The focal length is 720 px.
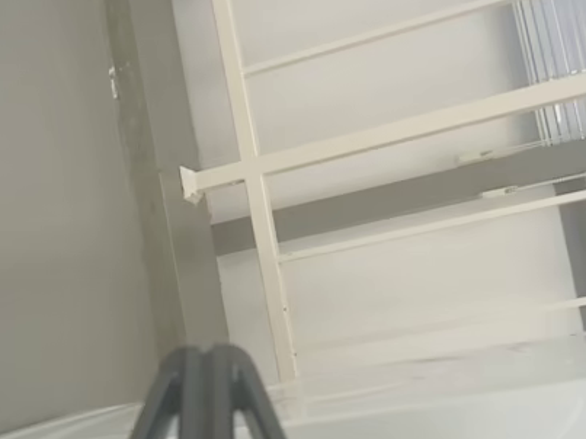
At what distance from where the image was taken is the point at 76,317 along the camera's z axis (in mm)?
944

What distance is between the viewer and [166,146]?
1135mm

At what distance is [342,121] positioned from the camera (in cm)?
118.0

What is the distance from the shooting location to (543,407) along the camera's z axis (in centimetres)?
44.2

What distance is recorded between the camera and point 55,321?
0.897m

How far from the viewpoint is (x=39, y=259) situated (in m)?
0.894

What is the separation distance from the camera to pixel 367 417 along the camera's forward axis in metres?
0.465

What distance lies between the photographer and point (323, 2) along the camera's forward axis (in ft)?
3.922

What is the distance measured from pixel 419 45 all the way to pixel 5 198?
70.7 cm

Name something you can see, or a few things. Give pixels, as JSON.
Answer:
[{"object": "white barred rack", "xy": [461, 23]}]

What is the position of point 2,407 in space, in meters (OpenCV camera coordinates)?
(-0.328, 0.214, 0.766)

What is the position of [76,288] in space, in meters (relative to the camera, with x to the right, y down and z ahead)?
(-0.300, 0.097, 0.957)
